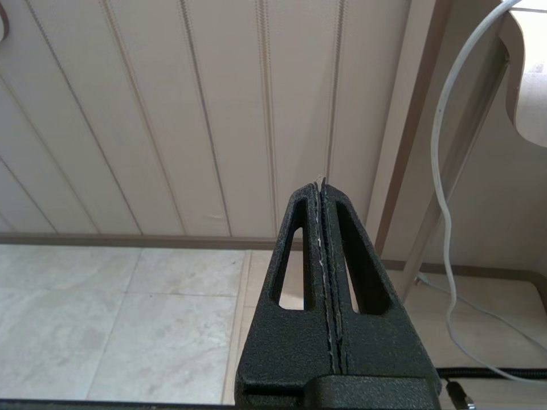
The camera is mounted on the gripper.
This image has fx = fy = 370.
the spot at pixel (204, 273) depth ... 96.4 centimeters.
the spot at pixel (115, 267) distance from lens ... 97.8 centimeters.
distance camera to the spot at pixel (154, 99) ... 70.8 centimeters.
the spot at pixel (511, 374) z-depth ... 75.5 centimeters.
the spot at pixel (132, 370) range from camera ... 79.8 centimeters.
